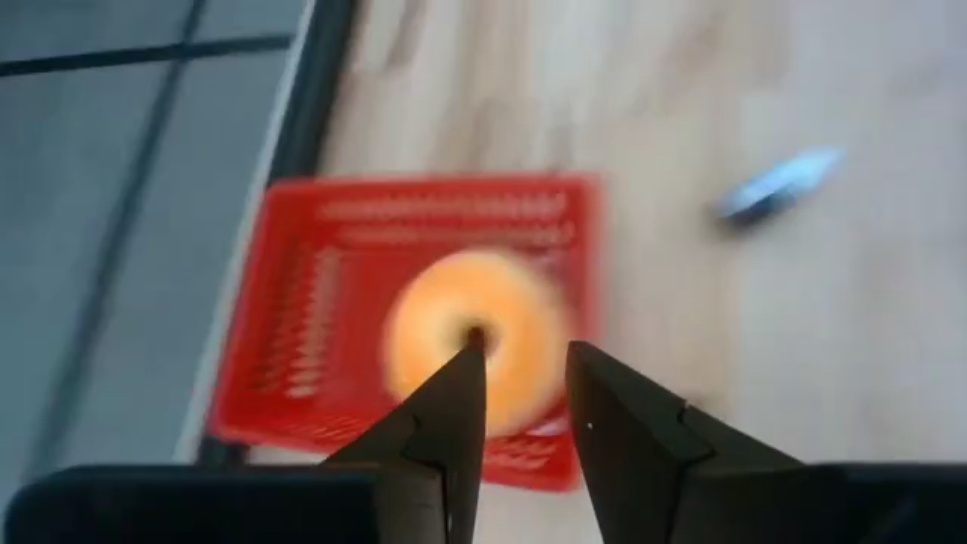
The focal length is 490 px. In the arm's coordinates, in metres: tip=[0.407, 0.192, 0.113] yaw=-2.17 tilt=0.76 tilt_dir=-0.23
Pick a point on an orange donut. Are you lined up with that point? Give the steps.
Orange donut: pixel (481, 292)
Spot straight below the gripper: (597, 407)
Gap right in the image ≈ -0.042 m
Gap up in the image ≈ 0.047 m
Image right, in the arm's axes = (cos(yaw), sin(yaw)) = (cos(-2.17), sin(-2.17)) = (-0.564, -0.826)
Image up, in the arm's axes = (-sin(yaw), cos(yaw)) = (0.826, -0.564)
Move = gap right × image right + gap up × image up = -0.042 × (-0.564, -0.826) + 0.047 × (0.826, -0.564) = (0.063, 0.008) m
New position = tip + move = (0.407, 0.192) + (0.063, 0.008) = (0.470, 0.200) m
Length of the move = √(0.063² + 0.008²) = 0.064 m
Lined up (within 0.02 m)? 0.064 ≥ 0.02, so no
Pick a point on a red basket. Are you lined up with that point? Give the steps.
Red basket: pixel (351, 236)
Spot straight below the gripper: (597, 407)
Gap right in the image ≈ -0.103 m
Gap up in the image ≈ 0.078 m
Image right, in the arm's axes = (cos(yaw), sin(yaw)) = (cos(-2.17), sin(-2.17)) = (-0.564, -0.826)
Image up, in the arm's axes = (-sin(yaw), cos(yaw)) = (0.826, -0.564)
Move = gap right × image right + gap up × image up = -0.103 × (-0.564, -0.826) + 0.078 × (0.826, -0.564) = (0.123, 0.041) m
New position = tip + move = (0.407, 0.192) + (0.123, 0.041) = (0.530, 0.233) m
Length of the move = √(0.123² + 0.041²) = 0.130 m
Lined up (within 0.02 m)? 0.130 ≥ 0.02, so no
